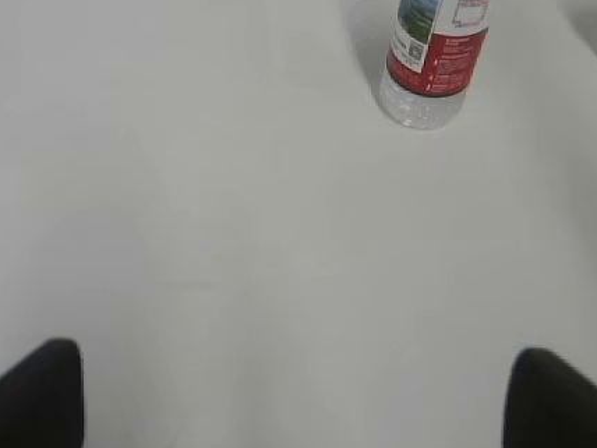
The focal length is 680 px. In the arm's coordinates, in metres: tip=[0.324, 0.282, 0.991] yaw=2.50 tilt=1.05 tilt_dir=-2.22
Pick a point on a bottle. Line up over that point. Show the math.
Bottle: pixel (444, 23)
Where the gripper would land: below the image
Gap right in the image ≈ 0.088 m
Gap up in the image ≈ 0.285 m
Image right, in the arm's axes = (cos(yaw), sin(yaw)) = (cos(2.50), sin(2.50)) = (-0.801, 0.598)
Image up, in the arm's axes = (-sin(yaw), cos(yaw)) = (-0.598, -0.801)
Move = gap right · image right + gap up · image up = 0.088 · (-0.801, 0.598) + 0.285 · (-0.598, -0.801) = (-0.241, -0.176) m
Goal = tip + move = (0.324, 0.282) + (-0.241, -0.176) = (0.083, 0.106) m
Length of the move = √((-0.241)² + (-0.176)²) = 0.298 m
Lined up to begin with (within 0.02 m)? 0.298 ≥ 0.02, so no
